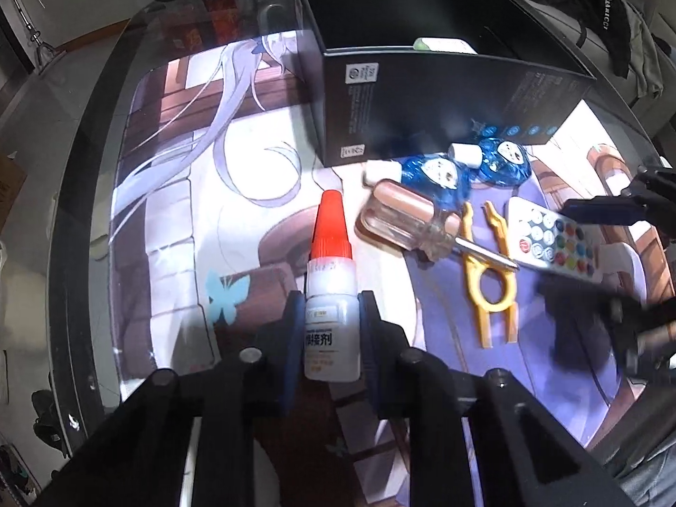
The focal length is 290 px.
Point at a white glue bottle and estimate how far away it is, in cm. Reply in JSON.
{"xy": [332, 310], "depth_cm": 10.9}
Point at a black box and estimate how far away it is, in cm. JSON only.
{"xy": [382, 98], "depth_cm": 11.7}
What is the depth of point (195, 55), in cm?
21.0
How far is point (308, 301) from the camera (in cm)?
11.3
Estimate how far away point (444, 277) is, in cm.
13.6
